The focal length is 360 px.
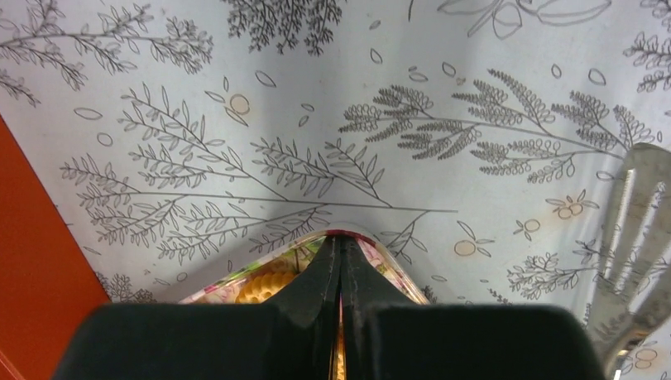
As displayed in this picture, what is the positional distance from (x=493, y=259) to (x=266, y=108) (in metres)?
0.111

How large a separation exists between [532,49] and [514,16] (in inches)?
0.48

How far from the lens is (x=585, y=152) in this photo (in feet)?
0.409

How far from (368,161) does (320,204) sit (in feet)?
0.090

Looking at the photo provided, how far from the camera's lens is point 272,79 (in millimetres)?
128

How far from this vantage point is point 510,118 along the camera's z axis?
0.404 ft

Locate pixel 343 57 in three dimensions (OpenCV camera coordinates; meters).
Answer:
(0.003, -0.045, 0.122)

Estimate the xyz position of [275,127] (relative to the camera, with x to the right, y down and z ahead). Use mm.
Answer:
(-22, -23, 136)

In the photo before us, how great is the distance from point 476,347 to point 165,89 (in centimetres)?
13.9

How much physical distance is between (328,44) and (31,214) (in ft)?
0.482

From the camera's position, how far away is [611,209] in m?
0.133

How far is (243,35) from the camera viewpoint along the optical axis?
4.83 inches

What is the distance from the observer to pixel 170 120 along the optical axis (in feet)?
0.459

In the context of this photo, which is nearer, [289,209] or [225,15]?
[225,15]

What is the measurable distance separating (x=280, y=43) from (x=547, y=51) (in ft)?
0.286

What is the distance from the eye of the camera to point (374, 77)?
0.404ft

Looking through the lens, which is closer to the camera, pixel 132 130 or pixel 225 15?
pixel 225 15

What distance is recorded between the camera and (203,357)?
3.1 cm

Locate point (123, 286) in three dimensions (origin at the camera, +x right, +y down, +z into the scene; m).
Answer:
(-0.110, 0.050, 0.186)

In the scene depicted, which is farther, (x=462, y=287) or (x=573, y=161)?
(x=462, y=287)

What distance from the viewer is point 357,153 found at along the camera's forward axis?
0.136m
